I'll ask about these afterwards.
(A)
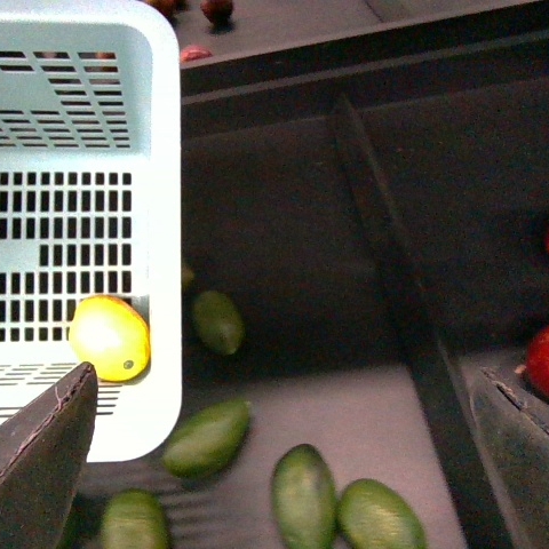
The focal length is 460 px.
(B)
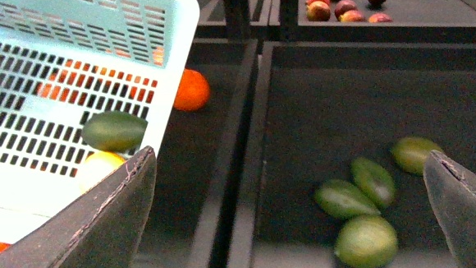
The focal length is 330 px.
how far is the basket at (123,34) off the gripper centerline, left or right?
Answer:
left by 206 millimeters
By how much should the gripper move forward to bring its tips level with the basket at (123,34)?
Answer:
approx. 358 millimeters
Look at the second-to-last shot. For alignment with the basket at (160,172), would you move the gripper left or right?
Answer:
left
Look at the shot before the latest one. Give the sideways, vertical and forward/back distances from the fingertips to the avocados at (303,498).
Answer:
right by 41 millimeters, then down by 294 millimeters, then forward by 172 millimeters
